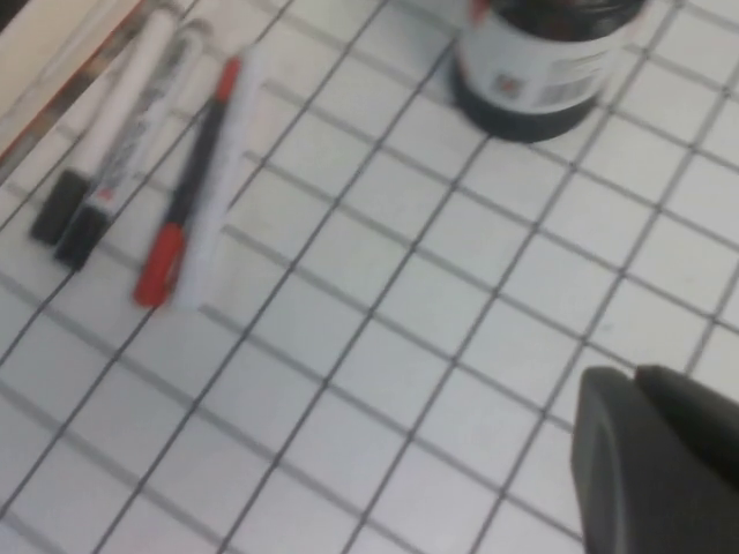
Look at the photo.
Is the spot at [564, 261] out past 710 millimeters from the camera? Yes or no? No.
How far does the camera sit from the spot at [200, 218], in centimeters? 36.3 centimeters.
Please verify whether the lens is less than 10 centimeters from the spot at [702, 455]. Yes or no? Yes.
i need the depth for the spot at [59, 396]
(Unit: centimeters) 34.1 centimeters.
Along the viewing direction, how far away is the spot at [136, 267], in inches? 14.3 inches.
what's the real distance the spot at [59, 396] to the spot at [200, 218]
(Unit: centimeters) 11.1 centimeters.
